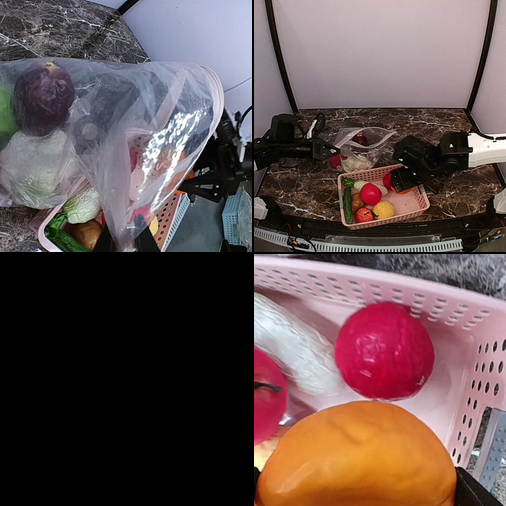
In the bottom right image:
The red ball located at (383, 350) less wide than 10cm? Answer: yes
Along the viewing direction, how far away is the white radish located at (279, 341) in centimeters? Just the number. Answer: 19.3
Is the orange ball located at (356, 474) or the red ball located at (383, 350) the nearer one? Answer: orange ball
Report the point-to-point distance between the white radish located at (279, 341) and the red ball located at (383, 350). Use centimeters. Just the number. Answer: 8.4
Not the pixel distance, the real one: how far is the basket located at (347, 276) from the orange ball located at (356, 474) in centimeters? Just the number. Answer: 12.1
